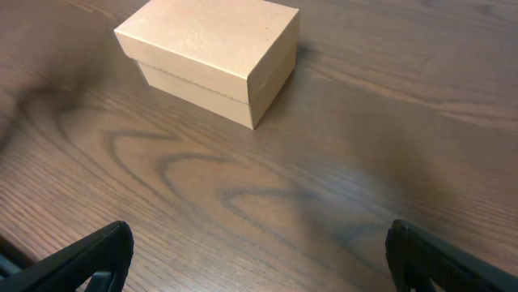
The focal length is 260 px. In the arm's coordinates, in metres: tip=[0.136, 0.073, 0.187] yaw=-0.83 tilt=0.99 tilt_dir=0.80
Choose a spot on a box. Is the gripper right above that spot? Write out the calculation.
Box: pixel (211, 48)
Going straight down, the gripper lands at: (271, 284)
Gap right in the picture ≈ -0.060 m
Gap up in the picture ≈ 0.227 m
Picture right, in the arm's axes = (cos(yaw), sin(yaw)) = (cos(-0.83), sin(-0.83)) = (0.675, -0.738)
Picture up, in the arm's axes = (-sin(yaw), cos(yaw)) = (0.738, 0.675)
Move = gap right × picture right + gap up × picture up = -0.060 × (0.675, -0.738) + 0.227 × (0.738, 0.675) = (0.127, 0.198) m
Goal = tip + move = (0.136, 0.073) + (0.127, 0.198) = (0.263, 0.271) m
Length of the move = √(0.127² + 0.198²) = 0.235 m
Lined up (within 0.02 m)? 0.235 ≥ 0.02, so no
